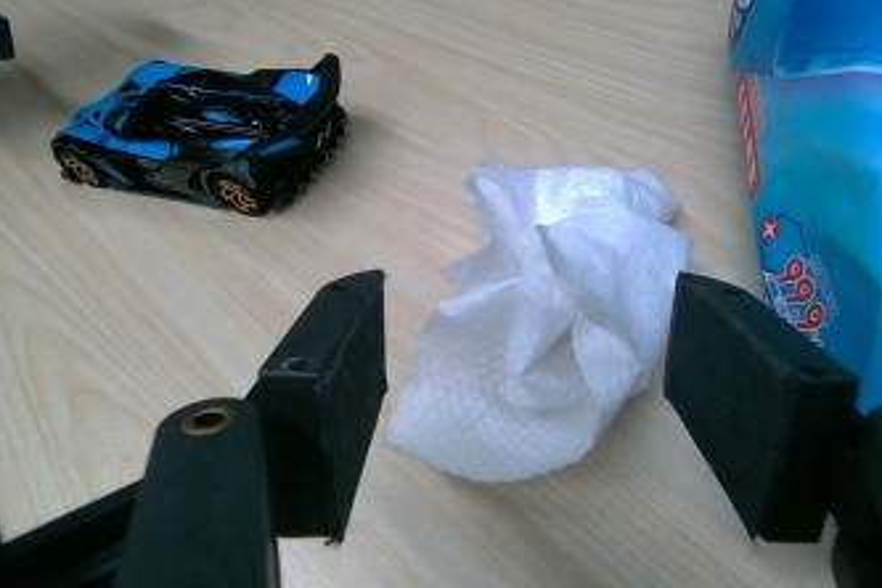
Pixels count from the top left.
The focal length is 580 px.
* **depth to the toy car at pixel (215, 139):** 228 millimeters
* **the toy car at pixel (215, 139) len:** 129 millimeters
